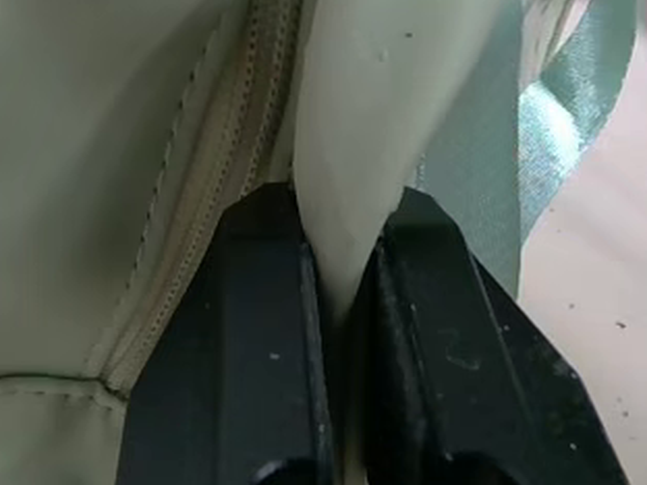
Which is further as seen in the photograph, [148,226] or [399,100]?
[148,226]

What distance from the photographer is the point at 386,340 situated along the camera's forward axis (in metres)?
0.068

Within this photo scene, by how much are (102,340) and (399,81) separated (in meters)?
0.054

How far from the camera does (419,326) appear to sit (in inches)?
2.60

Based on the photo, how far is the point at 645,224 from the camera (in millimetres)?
302

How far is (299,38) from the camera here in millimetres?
87

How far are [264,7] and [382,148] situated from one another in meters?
0.024

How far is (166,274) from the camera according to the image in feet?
0.327

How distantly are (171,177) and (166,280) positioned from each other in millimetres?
14

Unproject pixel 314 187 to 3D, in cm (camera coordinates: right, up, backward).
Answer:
(-0.1, 0.5, -7.6)

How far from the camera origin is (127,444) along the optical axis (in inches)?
2.42

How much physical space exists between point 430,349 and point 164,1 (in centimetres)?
4.3

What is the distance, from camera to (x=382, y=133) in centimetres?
7.2

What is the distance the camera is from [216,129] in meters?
0.092

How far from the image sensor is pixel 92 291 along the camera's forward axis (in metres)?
0.099

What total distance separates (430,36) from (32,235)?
50 mm

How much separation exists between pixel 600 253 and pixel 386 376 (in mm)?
231

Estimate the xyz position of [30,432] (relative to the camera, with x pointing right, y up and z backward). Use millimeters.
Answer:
(-40, -26, -110)

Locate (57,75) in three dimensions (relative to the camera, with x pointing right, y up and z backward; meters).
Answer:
(-0.027, 0.017, -0.080)
